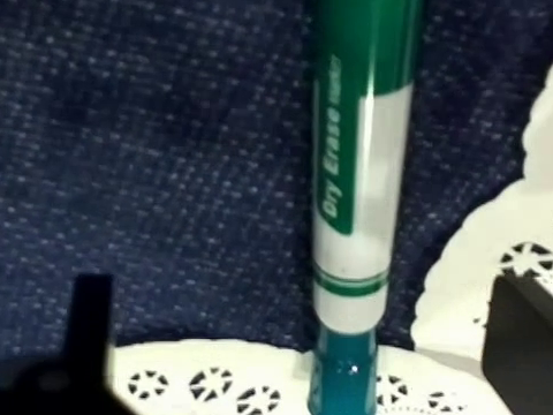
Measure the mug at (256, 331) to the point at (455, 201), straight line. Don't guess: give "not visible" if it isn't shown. not visible
Using depth, how far is the point at (83, 104) from the point at (298, 150)? 47 mm
Tell me the distance from the viewpoint to the marker. Don't guess: give "not visible" if it isn't shown. 167 mm
At what distance from the camera does the point at (394, 115) appear? 169 mm
